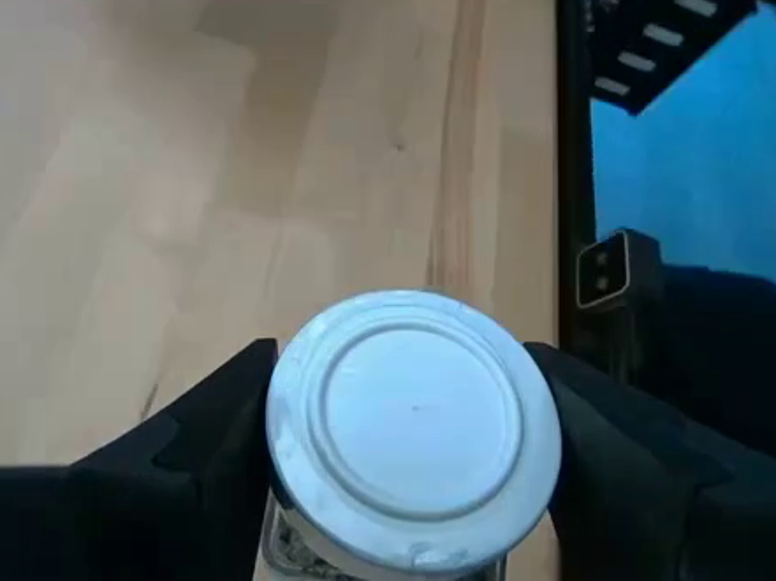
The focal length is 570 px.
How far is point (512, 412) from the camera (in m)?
0.08
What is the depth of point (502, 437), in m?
0.08
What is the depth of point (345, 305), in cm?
9.2
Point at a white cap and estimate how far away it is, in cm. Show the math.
Location: (410, 414)
Endpoints: (266, 415), (559, 448)
Apparent size = √((559 − 266)² + (448 − 415)²) = 295 px
Physical size ≈ 4.2 cm
Depth = focal length × physical size ÷ apparent size = 570 × 4.2 ÷ 295 = 8.1 cm
